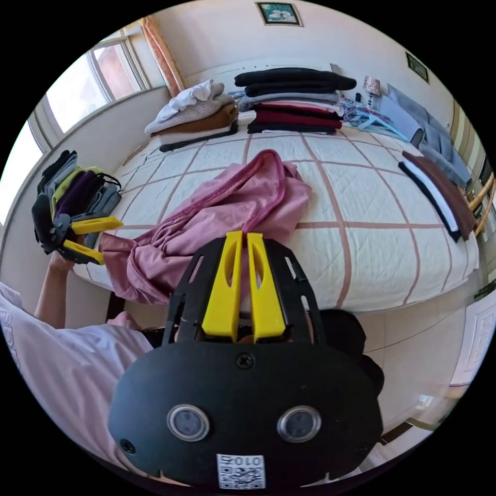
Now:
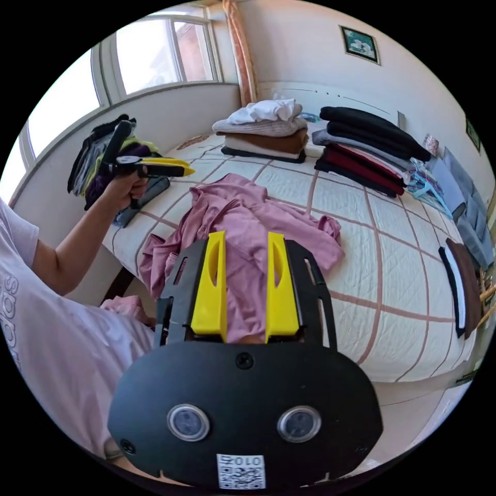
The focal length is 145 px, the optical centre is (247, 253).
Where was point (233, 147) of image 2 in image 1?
[169, 142]
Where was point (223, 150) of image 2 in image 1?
[161, 148]
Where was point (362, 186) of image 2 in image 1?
[298, 132]
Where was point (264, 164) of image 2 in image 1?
[199, 146]
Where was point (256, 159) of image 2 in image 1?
[192, 145]
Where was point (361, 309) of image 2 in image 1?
[321, 231]
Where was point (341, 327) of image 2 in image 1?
[304, 255]
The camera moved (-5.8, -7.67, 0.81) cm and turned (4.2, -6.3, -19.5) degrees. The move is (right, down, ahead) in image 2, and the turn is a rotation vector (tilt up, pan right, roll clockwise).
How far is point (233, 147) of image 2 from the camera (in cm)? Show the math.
In image 1: (169, 142)
Lens distortion: too large to triangulate
Depth by eye: about 57.2 cm
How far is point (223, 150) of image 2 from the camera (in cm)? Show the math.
In image 1: (161, 148)
Lens distortion: too large to triangulate
Depth by eye: about 61.0 cm
